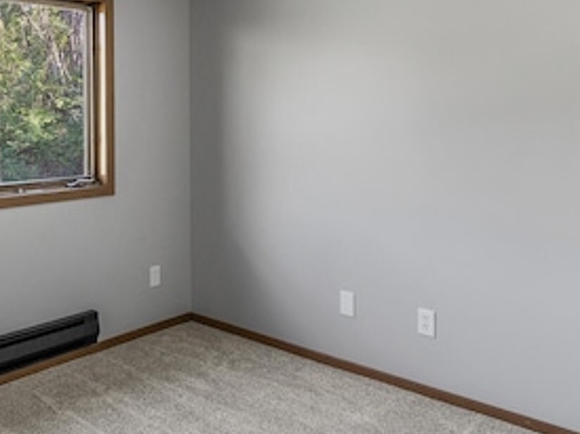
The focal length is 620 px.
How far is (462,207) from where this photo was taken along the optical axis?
9.68 feet

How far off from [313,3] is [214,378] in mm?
1987

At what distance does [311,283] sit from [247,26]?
1.49m

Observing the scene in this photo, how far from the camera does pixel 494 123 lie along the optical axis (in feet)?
9.24

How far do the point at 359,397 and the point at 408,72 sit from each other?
59.7 inches

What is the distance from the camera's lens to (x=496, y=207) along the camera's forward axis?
2.87m

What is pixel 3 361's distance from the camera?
2.84 m

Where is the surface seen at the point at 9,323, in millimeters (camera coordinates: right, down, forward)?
(-1378, 527, 2933)

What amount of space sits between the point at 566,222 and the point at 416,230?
617 millimetres

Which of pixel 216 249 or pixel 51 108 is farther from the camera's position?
pixel 216 249

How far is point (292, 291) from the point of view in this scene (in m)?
3.56

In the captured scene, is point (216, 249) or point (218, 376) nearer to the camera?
point (218, 376)

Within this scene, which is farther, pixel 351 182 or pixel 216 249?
pixel 216 249

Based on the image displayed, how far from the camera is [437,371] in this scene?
10.3 feet

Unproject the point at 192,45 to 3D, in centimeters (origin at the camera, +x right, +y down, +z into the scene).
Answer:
(-61, -109, 376)

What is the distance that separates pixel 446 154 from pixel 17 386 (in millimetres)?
2270

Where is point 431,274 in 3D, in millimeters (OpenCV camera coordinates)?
(616, 243, 3083)

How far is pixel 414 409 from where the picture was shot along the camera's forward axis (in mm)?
3012

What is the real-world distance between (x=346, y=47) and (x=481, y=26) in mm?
651

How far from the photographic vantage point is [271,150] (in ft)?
11.5

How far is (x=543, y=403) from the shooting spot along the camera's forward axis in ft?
9.50
